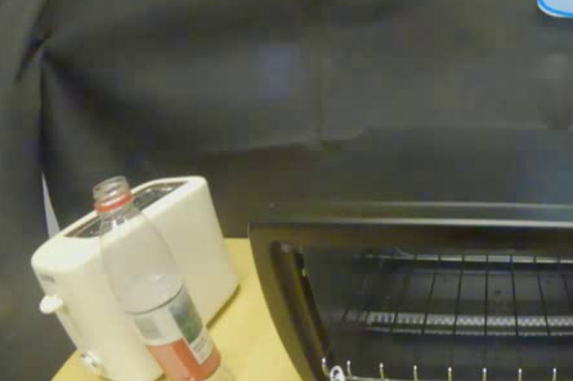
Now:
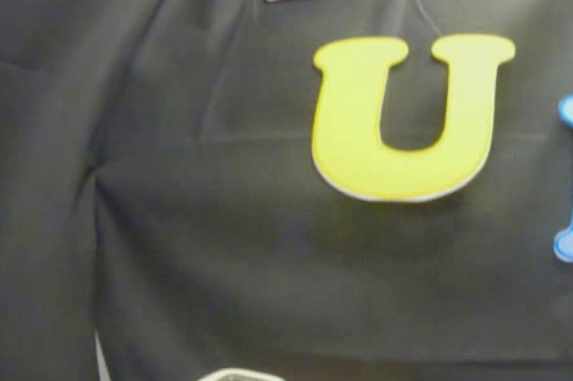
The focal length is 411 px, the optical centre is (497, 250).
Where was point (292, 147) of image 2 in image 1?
out of view
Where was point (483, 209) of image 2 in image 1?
out of view
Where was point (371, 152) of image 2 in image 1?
out of view
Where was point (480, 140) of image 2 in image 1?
out of view
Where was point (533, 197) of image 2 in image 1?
out of view
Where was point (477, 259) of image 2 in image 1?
[440, 21]
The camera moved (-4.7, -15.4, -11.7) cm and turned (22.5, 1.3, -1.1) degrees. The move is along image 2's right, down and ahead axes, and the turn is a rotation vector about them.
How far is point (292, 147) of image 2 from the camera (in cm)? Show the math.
Same point in image 1: out of view, so can't triangulate
Estimated depth ≈ 61.8 cm
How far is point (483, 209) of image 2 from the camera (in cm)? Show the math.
Same point in image 1: out of view, so can't triangulate
Estimated depth ≈ 65.1 cm
